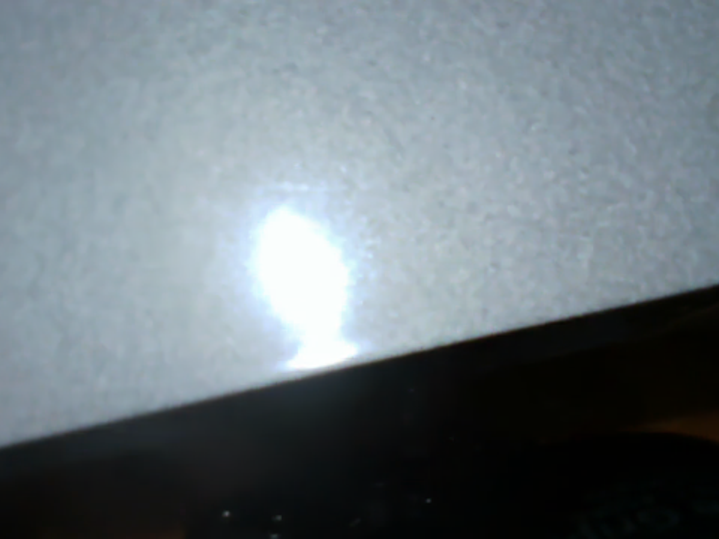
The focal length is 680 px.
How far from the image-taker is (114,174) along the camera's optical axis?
0.262ft

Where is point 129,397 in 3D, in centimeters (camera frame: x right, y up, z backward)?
(-2.6, -1.4, -7.5)

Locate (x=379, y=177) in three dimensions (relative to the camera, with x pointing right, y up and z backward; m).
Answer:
(0.002, 0.011, -0.079)

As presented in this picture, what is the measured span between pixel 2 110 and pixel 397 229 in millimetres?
50

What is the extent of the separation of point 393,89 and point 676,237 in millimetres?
37

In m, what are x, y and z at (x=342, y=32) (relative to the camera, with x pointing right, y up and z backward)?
(-0.002, 0.029, -0.083)

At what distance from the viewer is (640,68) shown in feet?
0.27

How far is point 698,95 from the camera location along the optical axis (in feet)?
0.26

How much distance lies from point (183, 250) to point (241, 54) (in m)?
0.03

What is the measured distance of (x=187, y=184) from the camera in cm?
7.9

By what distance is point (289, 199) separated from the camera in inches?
3.11

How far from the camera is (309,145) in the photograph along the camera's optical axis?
80mm

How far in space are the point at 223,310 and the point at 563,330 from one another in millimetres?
40

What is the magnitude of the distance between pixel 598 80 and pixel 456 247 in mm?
26

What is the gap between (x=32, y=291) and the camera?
77 millimetres

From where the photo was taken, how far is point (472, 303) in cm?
7.6

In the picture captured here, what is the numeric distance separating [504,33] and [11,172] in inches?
2.42

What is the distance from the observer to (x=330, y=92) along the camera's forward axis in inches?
3.21
